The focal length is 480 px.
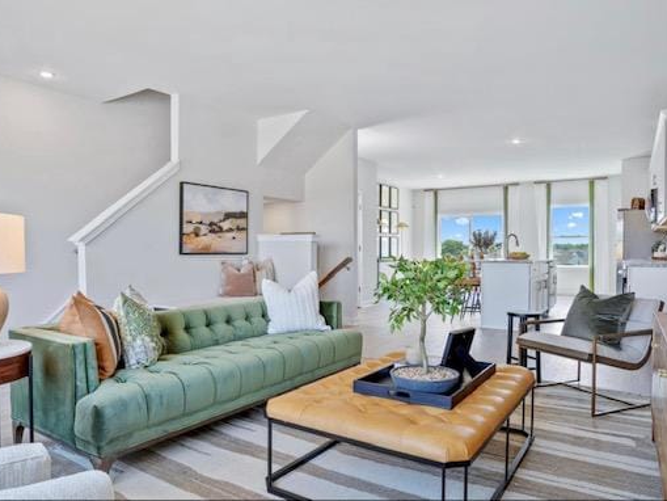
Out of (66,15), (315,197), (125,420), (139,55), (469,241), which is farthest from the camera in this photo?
(469,241)

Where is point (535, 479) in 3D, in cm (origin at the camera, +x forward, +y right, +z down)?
(200, 82, 93)

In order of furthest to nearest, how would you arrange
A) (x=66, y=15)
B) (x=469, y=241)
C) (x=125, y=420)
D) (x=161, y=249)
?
1. (x=469, y=241)
2. (x=161, y=249)
3. (x=66, y=15)
4. (x=125, y=420)

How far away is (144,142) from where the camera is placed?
5704 mm

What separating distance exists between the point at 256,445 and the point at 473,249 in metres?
9.08

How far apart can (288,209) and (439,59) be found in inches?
135

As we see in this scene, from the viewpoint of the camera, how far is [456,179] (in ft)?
35.4

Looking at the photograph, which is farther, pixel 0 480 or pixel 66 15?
pixel 66 15

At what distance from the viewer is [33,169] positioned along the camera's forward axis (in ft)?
15.2

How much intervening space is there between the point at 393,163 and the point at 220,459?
7.50 metres

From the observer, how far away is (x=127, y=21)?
3.36 m

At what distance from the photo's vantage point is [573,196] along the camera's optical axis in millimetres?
10919

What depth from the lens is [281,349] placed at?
2.98 meters

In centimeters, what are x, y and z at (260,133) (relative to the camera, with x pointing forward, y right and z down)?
(611, -94, -150)

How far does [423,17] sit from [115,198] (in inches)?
151

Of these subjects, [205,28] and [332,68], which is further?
[332,68]

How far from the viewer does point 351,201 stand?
254 inches

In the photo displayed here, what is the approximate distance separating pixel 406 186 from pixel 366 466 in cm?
1042

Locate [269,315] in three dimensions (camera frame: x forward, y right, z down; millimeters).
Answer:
(3668, -494, 496)

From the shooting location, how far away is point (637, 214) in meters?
7.63

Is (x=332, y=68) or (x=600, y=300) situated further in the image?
(x=332, y=68)

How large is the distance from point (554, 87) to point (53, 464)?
508 centimetres

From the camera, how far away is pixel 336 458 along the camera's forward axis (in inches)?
78.5
